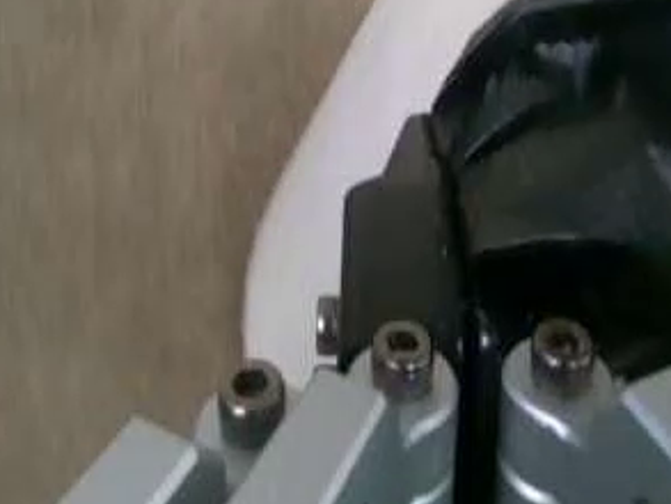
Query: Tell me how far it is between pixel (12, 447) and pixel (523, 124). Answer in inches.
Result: 11.2 inches
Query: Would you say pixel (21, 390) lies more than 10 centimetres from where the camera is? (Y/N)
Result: Y
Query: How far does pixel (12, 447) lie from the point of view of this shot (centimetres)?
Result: 33.3 centimetres
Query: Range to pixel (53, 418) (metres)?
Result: 0.344 metres
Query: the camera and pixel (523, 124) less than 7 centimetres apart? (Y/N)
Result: N
